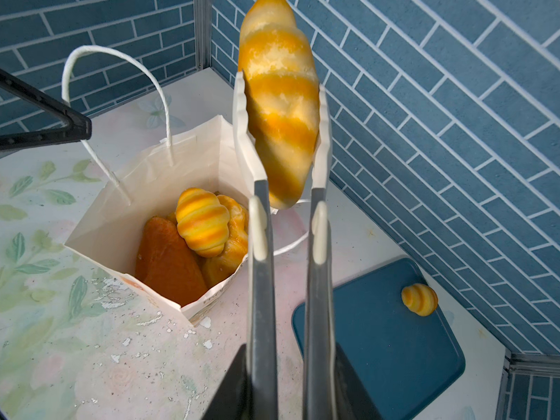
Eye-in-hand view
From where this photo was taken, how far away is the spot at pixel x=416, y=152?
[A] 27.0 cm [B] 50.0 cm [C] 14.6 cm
[B]
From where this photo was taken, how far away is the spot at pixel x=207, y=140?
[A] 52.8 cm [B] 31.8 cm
[B]
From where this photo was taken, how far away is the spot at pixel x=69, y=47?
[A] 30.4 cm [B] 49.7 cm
[B]
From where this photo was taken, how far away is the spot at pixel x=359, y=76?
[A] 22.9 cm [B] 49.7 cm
[B]
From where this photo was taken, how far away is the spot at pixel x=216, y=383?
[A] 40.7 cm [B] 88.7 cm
[A]
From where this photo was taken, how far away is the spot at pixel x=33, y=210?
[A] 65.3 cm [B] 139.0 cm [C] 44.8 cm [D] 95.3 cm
[C]
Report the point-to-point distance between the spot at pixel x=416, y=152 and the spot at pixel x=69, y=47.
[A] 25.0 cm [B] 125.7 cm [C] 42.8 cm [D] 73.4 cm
[D]
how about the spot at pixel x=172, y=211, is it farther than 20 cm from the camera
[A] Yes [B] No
[A]
